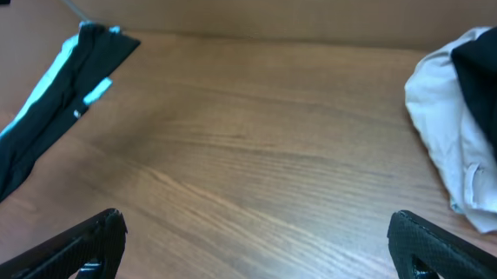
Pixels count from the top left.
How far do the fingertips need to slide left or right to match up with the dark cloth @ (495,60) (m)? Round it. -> right 0.26
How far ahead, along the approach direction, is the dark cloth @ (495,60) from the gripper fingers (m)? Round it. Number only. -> 0.24
